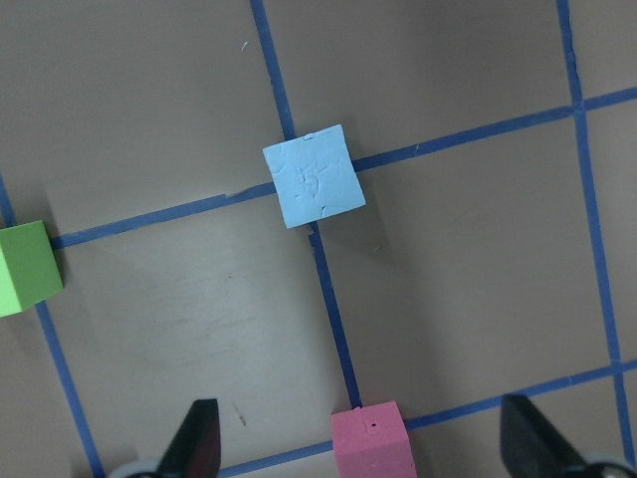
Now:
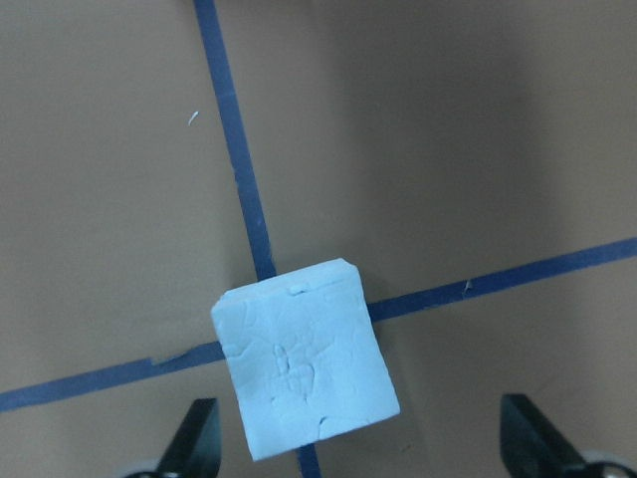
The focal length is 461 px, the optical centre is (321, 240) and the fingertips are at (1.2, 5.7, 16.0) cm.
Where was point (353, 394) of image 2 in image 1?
[339, 194]
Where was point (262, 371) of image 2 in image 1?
[290, 180]
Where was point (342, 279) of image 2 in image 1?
[332, 131]
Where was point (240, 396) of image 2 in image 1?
[279, 194]
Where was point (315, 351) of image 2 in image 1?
[318, 170]
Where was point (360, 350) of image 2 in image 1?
[343, 170]
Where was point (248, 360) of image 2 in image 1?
[283, 175]
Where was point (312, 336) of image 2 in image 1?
[316, 162]
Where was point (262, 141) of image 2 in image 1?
[287, 59]
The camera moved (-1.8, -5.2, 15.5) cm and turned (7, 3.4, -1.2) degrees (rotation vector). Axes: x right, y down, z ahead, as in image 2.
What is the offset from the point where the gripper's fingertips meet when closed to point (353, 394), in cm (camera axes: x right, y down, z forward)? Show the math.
Match in image 1: (339, 194)
Lens distortion: small
With the camera's turn undone = (339, 194) rotated by (-7, -3.4, 1.2) degrees = (312, 251)
Disparity in y = 251 - 394 = -143 px
Pixels from centre = 251 - 240 = 11 px
Depth = (focal length × move down - pixels from centre × move ahead) / disparity = (461 × (-5.2) - 11 × 15.5) / (-143) = (-2397.2 - 170.5) / (-143) = -2567.7 / (-143) = 18.0 cm
Right of the camera = (x - centre x) × depth / focal length = (353 - 321) × 18.0 / 461 = 1.2 cm
Down from the camera = (y - centre y) × depth / focal length = (394 - 240) × 18.0 / 461 = 6.0 cm
From the fingertips = (right, down, depth) - fingertips = (1.2, 6.0, 18.0) - (1.2, 5.7, 16.0) = (0.0, 0.3, 2.0) cm
Between the fingers? no
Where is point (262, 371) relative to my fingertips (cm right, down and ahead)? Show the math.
Match in image 1: (290, 180)
Lens distortion: small
With the camera's turn undone = (290, 180) rotated by (-7, -3.4, 1.2) degrees = (263, 236)
Disparity in y = 236 - 371 = -135 px
Pixels from centre = 236 - 240 = -4 px
Depth = (focal length × move down - pixels from centre × move ahead) / disparity = (461 × (-5.2) - (-4) × 15.5) / (-135) = (-2397.2 - (-62)) / (-135) = -2335.2 / (-135) = 17.3 cm
Right of the camera = (x - centre x) × depth / focal length = (262 - 321) × 17.3 / 461 = -2.2 cm
Down from the camera = (y - centre y) × depth / focal length = (371 - 240) × 17.3 / 461 = 4.9 cm
From the fingertips = (right, down, depth) - fingertips = (-2.2, 4.9, 17.3) - (1.2, 5.7, 16.0) = (-3.4, -0.8, 1.3) cm
Between the fingers? maybe
